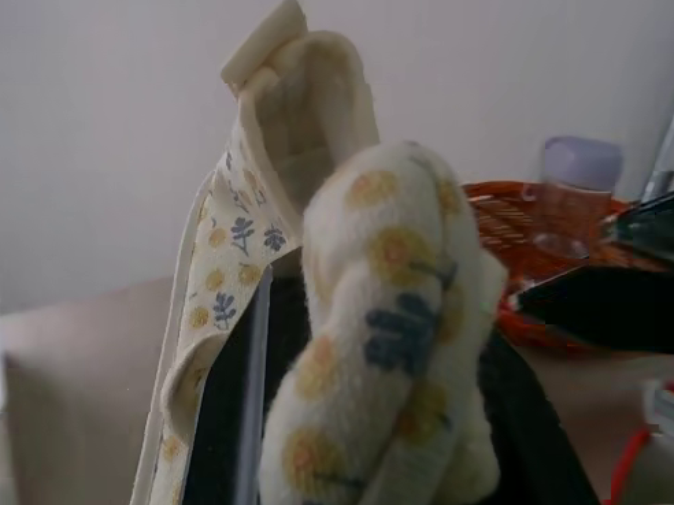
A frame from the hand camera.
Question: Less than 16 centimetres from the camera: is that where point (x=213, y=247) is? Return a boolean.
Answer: true

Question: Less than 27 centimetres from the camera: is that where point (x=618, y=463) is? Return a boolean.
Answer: false

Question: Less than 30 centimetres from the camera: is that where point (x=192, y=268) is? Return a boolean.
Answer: true

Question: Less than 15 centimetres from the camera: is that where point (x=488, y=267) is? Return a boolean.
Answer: true

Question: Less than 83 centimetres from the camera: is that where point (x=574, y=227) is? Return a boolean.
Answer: true

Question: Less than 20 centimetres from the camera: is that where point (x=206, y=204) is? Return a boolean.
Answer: true

